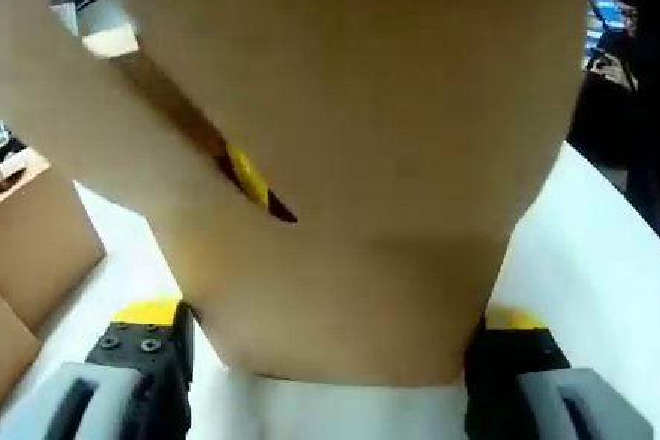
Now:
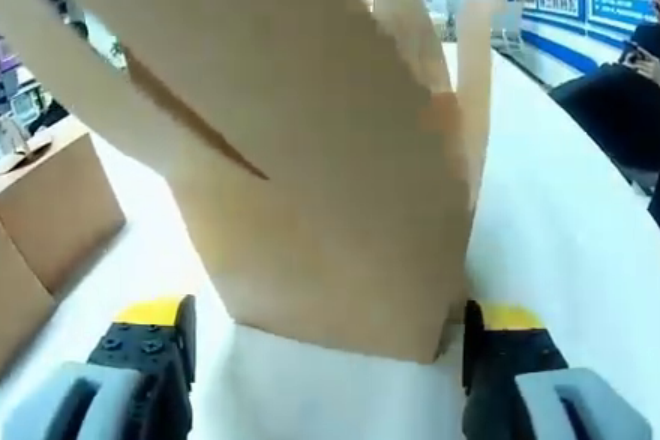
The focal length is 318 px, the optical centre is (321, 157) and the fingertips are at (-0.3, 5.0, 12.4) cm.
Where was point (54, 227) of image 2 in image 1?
[31, 261]
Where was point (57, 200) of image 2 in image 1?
[33, 231]
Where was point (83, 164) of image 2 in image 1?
[58, 192]
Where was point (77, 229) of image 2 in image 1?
[55, 263]
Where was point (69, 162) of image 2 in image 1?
[44, 190]
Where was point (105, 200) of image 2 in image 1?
[83, 231]
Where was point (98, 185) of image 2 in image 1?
[74, 214]
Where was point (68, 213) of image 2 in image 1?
[44, 246]
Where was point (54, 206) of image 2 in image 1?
[30, 238]
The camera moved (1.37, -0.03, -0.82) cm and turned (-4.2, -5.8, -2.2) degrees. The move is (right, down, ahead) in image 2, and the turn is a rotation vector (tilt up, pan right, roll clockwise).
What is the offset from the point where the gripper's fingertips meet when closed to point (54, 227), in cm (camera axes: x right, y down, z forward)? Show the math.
Same point in image 1: (31, 261)
Lens distortion: too large to triangulate
Depth by eye ≈ 15.5 cm
Right of the camera ≈ -18.2 cm
Down from the camera ≈ 4.8 cm
Offset = (right, down, depth) − fingertips = (-18.2, 4.8, 15.5) − (-0.3, 5.0, 12.4) = (-17.9, -0.2, 3.1) cm
Between the fingers? no
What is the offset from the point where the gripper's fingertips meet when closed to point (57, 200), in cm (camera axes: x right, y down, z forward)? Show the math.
Same point in image 1: (33, 231)
Lens distortion: too large to triangulate
Depth by eye ≈ 15.9 cm
Right of the camera ≈ -18.0 cm
Down from the camera ≈ 2.9 cm
Offset = (right, down, depth) − fingertips = (-18.0, 2.9, 15.9) − (-0.3, 5.0, 12.4) = (-17.7, -2.1, 3.5) cm
Between the fingers? no
